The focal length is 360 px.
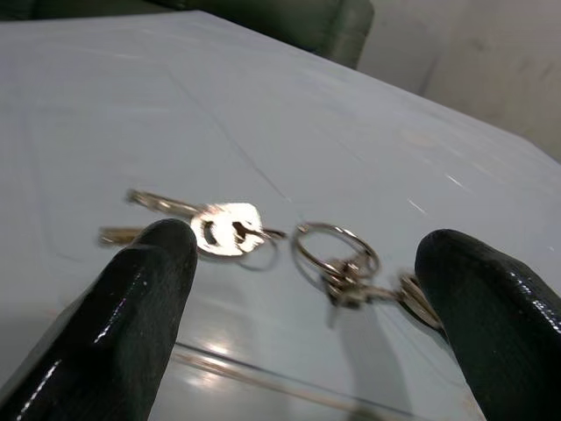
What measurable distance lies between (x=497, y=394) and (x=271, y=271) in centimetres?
9.4

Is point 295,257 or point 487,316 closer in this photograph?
point 487,316

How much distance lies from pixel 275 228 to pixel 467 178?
268 mm

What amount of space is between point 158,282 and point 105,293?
11 millimetres

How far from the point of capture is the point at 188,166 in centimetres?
19.4

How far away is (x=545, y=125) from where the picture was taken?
2.866 feet

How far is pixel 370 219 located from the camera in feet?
0.701

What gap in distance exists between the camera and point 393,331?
5.76 inches

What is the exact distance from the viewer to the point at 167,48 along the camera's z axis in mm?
379

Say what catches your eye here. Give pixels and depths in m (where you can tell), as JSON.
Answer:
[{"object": "ring", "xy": [334, 249]}, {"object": "silver keys", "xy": [230, 230], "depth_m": 0.162}]

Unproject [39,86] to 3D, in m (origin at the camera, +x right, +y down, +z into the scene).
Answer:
(-0.147, -0.076, 0.213)

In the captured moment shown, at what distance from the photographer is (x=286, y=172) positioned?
0.230 m

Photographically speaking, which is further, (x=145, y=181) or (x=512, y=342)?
(x=145, y=181)

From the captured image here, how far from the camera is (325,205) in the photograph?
0.210 m

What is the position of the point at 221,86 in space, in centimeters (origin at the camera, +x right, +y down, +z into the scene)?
(-6.0, -11.8, 33.5)

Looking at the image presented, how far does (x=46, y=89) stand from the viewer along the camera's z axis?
0.213 metres

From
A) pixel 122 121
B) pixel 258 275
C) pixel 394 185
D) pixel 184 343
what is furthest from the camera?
pixel 394 185

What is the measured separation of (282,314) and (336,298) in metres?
0.027
